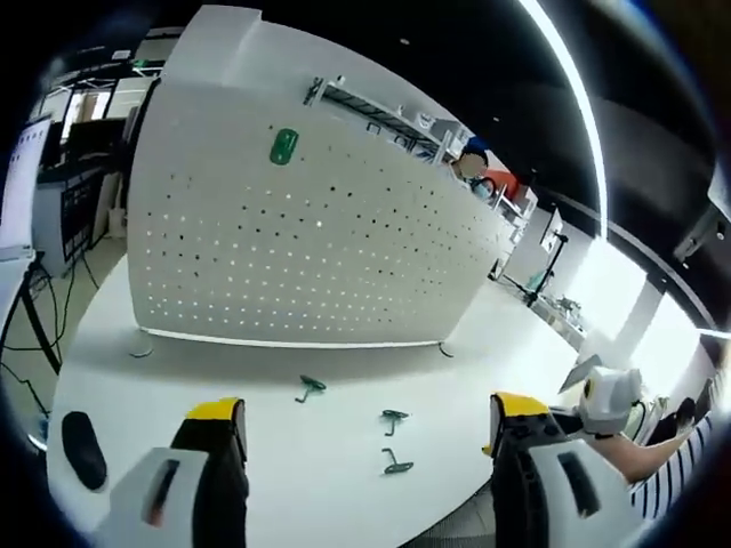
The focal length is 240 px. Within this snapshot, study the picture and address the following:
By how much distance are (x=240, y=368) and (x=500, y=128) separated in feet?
12.757

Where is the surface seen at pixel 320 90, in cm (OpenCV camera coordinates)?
(-40.2, -169.5, 155.8)

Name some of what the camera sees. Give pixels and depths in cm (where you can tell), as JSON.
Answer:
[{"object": "white perforated mounting plate", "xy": [308, 246], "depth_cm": 32.5}, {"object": "black mouse", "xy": [83, 444]}]

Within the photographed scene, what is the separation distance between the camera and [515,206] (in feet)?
12.025

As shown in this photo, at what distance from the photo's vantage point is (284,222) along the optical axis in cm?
29.0

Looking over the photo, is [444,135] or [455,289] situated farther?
[444,135]

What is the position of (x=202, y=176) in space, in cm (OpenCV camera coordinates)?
(-19.0, -12.7, 21.1)

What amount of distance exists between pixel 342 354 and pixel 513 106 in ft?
10.788

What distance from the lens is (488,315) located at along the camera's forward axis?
1019 mm

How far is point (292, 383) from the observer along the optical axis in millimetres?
349

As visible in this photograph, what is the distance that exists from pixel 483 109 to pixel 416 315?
130.04 inches

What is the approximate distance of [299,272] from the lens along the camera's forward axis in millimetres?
341

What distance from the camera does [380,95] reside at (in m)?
2.283

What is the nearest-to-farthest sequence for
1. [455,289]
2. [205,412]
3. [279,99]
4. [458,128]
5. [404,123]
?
[205,412] < [279,99] < [455,289] < [404,123] < [458,128]

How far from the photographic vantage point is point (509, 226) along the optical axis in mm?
496

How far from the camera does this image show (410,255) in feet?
1.348

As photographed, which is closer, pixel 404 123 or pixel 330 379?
pixel 330 379

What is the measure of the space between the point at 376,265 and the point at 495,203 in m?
3.742
